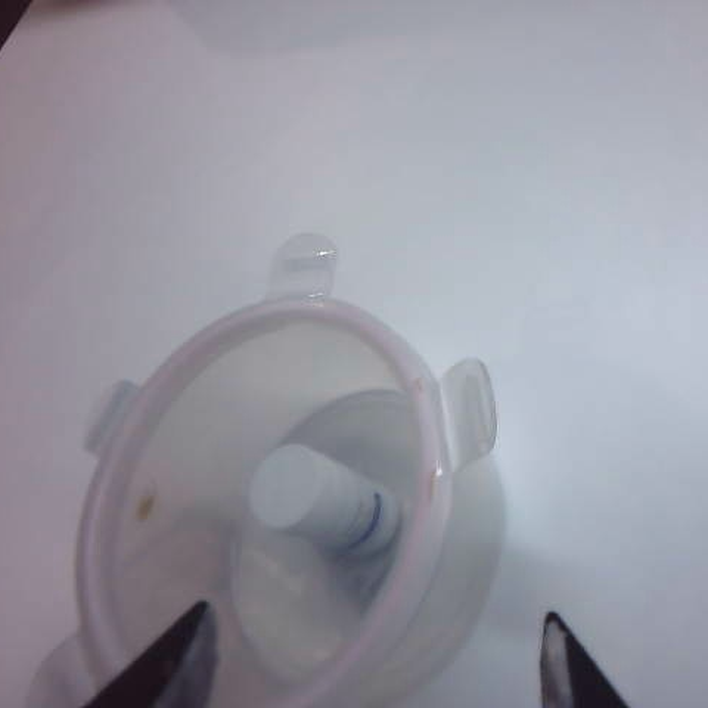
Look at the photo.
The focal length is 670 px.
How far is the lid located at (272, 483) from the end of the gripper fingers?
Options: 34.6 cm | 17.6 cm
17.6 cm

